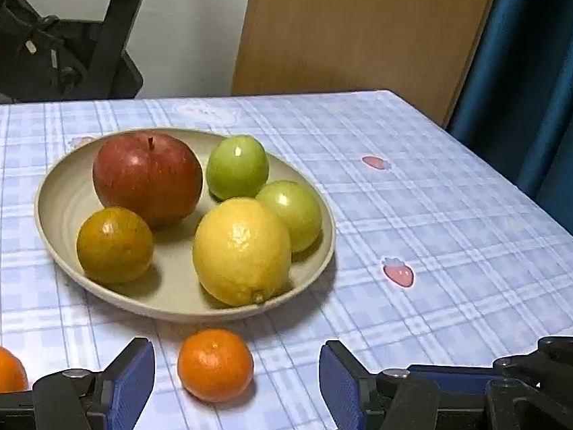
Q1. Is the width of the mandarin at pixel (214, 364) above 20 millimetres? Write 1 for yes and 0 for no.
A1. 1

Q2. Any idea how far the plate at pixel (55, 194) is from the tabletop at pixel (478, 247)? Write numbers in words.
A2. three hundred thirty-four millimetres

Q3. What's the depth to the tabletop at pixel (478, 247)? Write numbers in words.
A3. three hundred eighty-eight millimetres

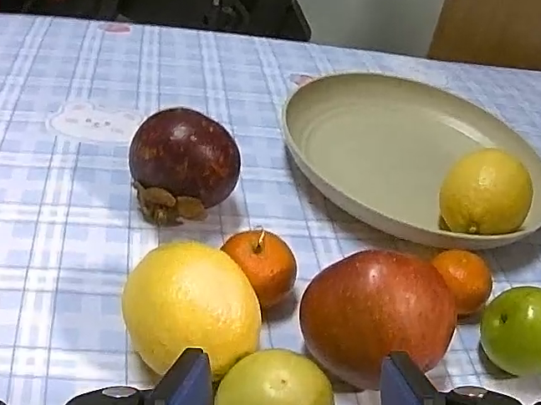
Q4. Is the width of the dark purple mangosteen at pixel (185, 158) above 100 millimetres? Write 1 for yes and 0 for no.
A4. 0

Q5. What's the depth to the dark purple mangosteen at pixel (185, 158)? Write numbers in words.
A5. three hundred nine millimetres

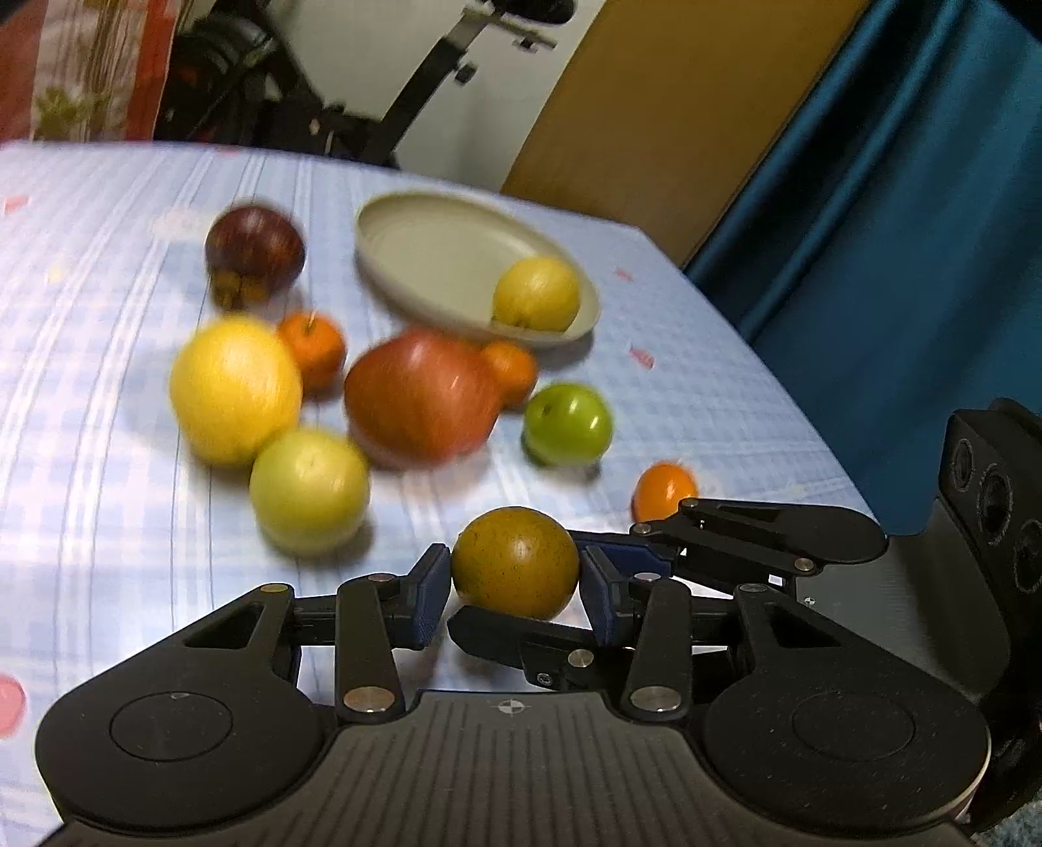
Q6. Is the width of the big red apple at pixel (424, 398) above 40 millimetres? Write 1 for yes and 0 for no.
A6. 1

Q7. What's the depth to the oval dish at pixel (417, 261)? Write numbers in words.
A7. three hundred twenty-nine millimetres

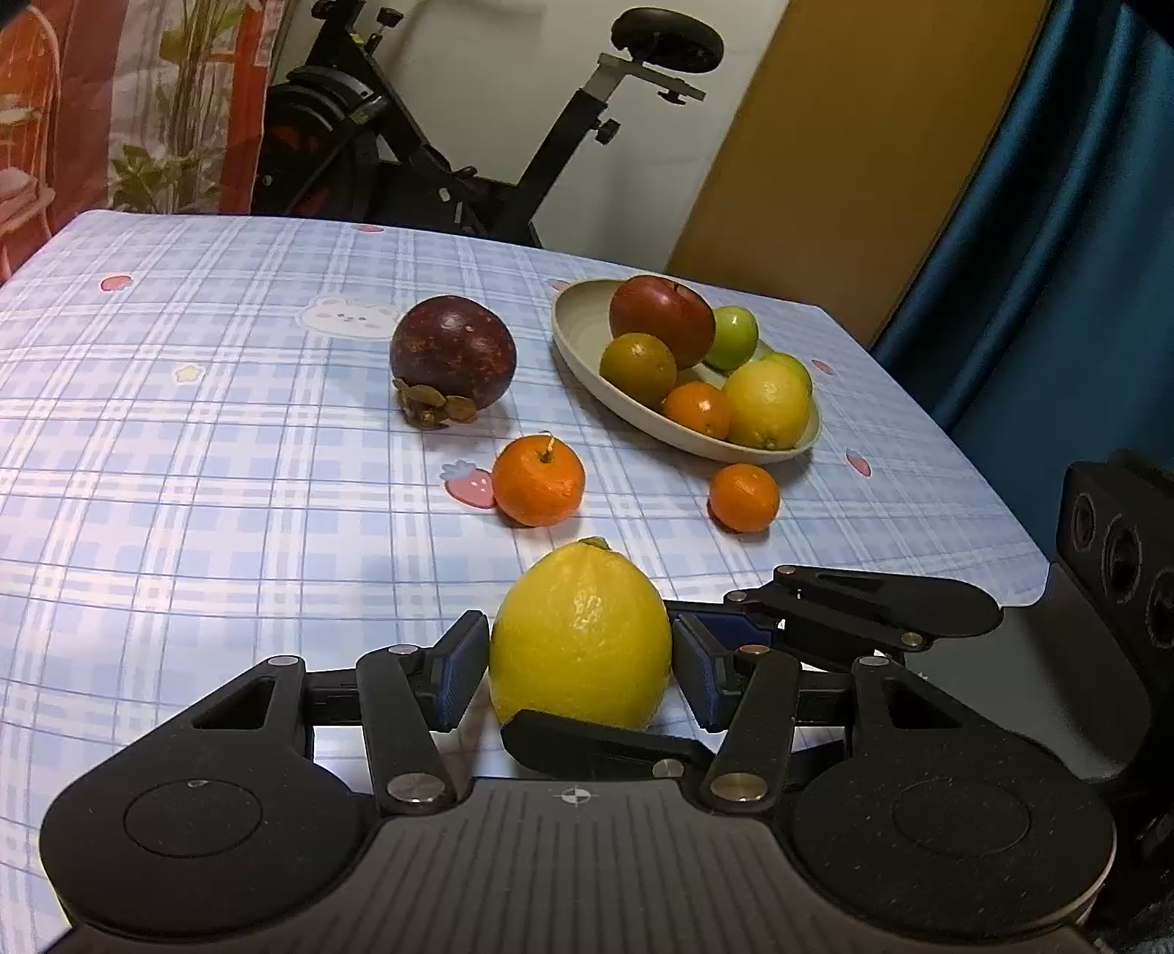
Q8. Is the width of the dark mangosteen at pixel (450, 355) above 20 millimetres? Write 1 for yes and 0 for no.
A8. 1

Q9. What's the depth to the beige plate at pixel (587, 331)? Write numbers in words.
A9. three hundred fifty-seven millimetres

